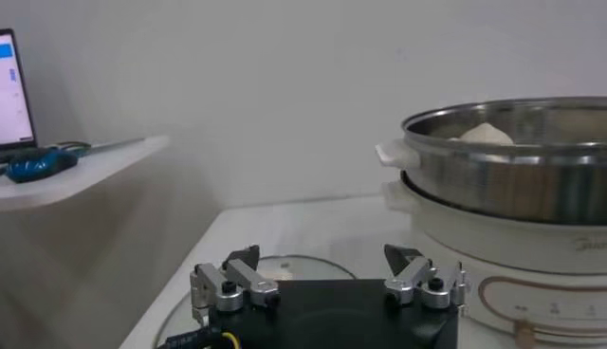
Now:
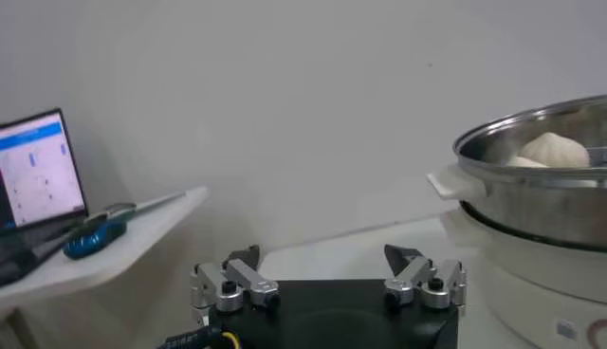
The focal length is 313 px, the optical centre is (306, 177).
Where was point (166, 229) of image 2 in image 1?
[119, 167]
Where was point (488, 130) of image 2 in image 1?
[436, 115]
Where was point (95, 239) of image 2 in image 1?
[41, 165]
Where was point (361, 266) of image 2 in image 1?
[309, 229]
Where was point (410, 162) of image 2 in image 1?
[368, 140]
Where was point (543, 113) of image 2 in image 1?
[483, 107]
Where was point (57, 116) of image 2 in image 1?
[8, 38]
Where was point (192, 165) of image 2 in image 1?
[154, 113]
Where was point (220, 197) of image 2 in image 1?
[180, 150]
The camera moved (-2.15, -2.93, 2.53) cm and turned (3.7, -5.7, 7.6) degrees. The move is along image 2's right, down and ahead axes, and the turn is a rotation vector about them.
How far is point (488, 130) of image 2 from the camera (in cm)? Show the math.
Same point in image 1: (436, 115)
Lens distortion: small
Without the rotation = (436, 115) rotated by (-3.7, 5.7, -7.6) degrees = (464, 114)
Parallax in x = 464 - 488 = -24 px
Pixels from centre = 464 - 306 = 158 px
Depth = (focal length * move right - pixels from centre * move ahead) / parallax = (313 * (-2.15) - 158 * 2.53) / (-24) = (-672.95 - 399.74) / (-24) = -1072.69 / (-24) = 44.7 cm
